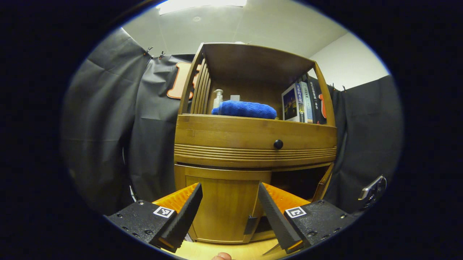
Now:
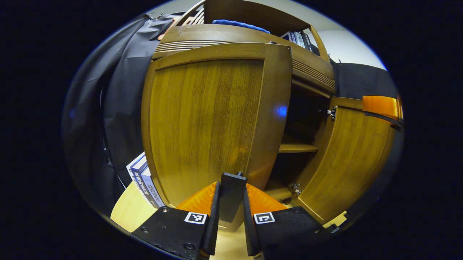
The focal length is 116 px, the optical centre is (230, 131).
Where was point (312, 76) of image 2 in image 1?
[314, 157]
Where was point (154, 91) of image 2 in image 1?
hidden
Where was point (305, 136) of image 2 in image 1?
[309, 193]
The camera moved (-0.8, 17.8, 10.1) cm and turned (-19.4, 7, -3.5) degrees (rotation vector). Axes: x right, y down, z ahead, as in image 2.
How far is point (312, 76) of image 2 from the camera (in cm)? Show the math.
Same point in image 1: (314, 157)
Lens distortion: too large to triangulate
Depth by eye ~ 23.0 cm
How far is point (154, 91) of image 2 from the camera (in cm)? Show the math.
Same point in image 1: hidden, so can't triangulate
Depth by eye ~ 17.4 cm
